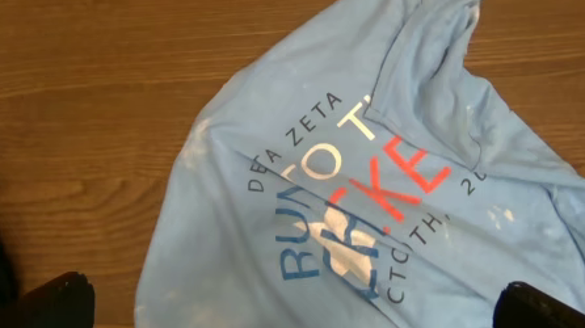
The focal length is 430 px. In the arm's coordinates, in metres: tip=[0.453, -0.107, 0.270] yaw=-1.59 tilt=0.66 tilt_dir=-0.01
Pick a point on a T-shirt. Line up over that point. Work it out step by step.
T-shirt: pixel (373, 197)
Spot straight below the gripper: (297, 252)
Error right in the picture ≈ 0.065 m
Error up in the picture ≈ 0.046 m
Picture right, in the arm's axes = (cos(yaw), sin(yaw)) = (cos(-1.59), sin(-1.59)) = (-0.019, -1.000)
Picture up, in the arm's axes = (-sin(yaw), cos(yaw)) = (1.000, -0.019)
Move = error right × picture right + error up × picture up = 0.065 × (-0.019, -1.000) + 0.046 × (1.000, -0.019) = (0.045, -0.066) m
Target = tip + move = (0.453, -0.107) + (0.045, -0.066) = (0.498, -0.173) m
Length of the move = √(0.045² + (-0.066)²) = 0.080 m
Lined up to begin with (within 0.02 m)? 0.080 ≥ 0.02, so no
